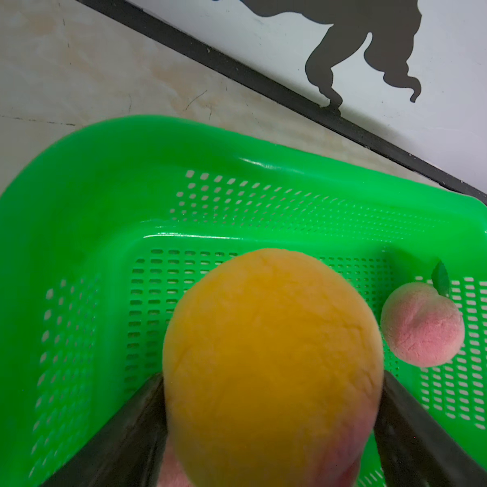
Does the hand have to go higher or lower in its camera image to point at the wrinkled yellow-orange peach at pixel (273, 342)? up
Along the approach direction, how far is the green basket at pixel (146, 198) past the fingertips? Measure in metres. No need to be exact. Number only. 0.08
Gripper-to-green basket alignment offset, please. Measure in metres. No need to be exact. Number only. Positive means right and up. (-0.07, 0.04)
